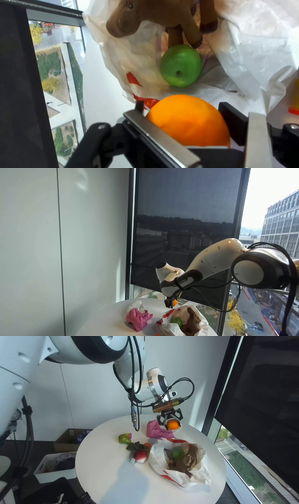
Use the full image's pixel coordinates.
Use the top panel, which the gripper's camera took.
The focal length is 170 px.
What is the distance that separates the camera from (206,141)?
0.125 meters

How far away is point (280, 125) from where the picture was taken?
1.025 ft

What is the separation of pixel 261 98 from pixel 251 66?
4.9 cm

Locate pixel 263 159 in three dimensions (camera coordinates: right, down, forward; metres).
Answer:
(0.050, 0.033, 0.075)

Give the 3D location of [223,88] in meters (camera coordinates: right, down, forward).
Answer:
(0.135, 0.007, 0.314)

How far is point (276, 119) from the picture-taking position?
0.314 m

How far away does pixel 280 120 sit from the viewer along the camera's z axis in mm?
311

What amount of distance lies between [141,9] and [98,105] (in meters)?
0.354

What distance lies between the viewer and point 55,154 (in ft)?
3.339

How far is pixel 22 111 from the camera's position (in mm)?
882

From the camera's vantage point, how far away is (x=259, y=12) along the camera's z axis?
249 mm

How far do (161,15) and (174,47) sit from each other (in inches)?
2.65

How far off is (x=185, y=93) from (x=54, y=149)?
0.997 metres

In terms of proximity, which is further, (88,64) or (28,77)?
(28,77)

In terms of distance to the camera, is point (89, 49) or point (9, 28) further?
point (9, 28)

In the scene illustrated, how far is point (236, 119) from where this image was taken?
0.137 m
